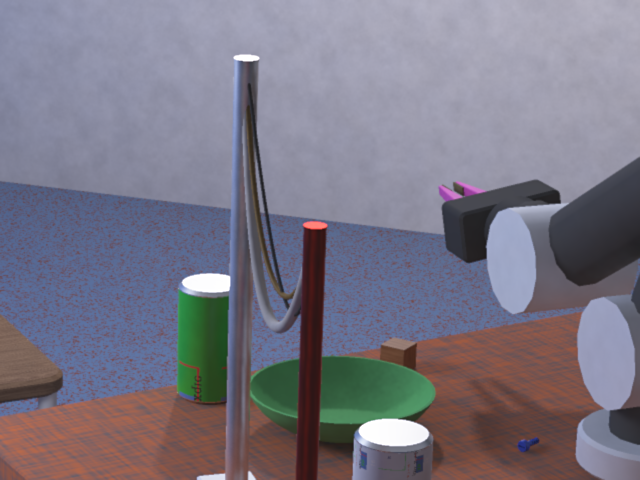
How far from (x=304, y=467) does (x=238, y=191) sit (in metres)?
0.266

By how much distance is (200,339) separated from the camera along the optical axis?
205.0 cm

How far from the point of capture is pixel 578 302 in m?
2.050

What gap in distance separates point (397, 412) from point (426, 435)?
353 millimetres

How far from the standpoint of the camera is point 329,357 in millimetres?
2105

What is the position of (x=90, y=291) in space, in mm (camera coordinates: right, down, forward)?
(-546, 122, 4824)

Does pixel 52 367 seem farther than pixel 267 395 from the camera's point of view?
Yes

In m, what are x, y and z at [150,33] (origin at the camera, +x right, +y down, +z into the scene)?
(-0.458, -0.558, 5.480)

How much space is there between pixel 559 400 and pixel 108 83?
3.587 meters

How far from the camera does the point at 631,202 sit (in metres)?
1.870

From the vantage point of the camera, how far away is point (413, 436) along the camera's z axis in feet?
5.545

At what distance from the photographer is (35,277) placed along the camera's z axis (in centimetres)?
491.2

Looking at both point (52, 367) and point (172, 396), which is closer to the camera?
point (172, 396)

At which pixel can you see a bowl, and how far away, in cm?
(344,394), 208.7 cm

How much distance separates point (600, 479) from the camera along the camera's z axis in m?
1.923

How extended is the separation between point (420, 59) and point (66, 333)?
1.298 m

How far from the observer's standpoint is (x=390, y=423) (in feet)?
5.631

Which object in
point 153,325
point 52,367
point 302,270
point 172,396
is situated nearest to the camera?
point 302,270
